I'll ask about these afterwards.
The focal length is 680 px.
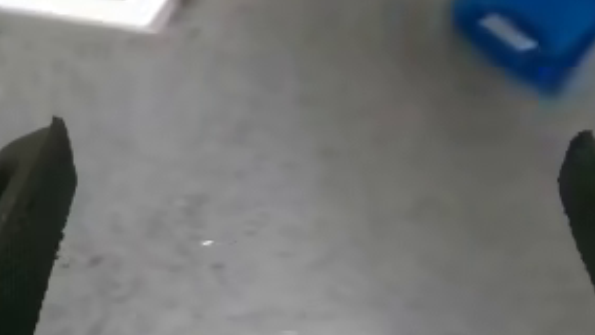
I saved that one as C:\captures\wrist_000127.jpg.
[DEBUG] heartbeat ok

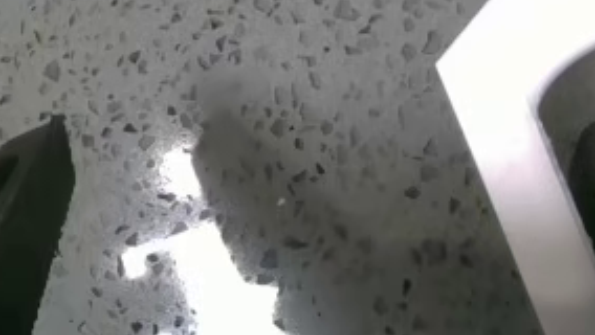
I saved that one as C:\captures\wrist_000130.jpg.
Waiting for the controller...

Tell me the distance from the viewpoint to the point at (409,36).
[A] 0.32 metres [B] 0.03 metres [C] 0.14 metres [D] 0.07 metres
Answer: [C]
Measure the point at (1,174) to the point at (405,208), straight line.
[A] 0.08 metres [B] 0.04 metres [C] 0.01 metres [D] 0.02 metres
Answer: [A]
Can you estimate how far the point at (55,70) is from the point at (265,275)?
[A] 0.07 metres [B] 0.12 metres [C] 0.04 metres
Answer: [A]
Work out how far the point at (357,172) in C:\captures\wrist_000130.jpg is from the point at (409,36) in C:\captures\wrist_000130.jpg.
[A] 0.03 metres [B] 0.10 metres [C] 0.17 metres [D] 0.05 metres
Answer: [A]
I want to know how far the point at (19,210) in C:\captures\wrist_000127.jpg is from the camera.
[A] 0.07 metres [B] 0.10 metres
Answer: [B]
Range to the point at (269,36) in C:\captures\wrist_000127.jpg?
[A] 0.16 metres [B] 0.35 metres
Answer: [B]
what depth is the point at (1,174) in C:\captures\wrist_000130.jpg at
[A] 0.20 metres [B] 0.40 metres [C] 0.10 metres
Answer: [C]
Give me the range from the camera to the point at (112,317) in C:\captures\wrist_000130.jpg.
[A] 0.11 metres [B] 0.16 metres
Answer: [B]
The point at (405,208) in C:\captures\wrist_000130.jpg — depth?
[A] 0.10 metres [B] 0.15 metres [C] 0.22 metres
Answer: [B]
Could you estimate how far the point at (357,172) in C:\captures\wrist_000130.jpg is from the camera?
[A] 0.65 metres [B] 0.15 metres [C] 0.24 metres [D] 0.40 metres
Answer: [B]
